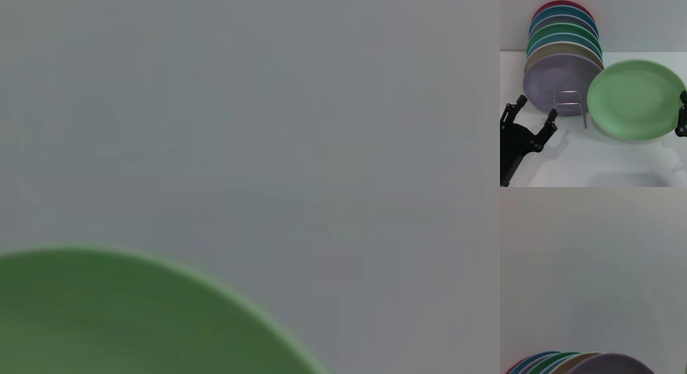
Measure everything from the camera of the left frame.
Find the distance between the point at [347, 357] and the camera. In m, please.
0.53 metres.
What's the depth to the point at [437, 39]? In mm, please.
553 millimetres.
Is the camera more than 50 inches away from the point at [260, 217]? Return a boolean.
False
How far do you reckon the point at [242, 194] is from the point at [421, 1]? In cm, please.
16 centimetres.
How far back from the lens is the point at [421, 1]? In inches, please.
22 inches.
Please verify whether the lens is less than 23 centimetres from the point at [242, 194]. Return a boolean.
False
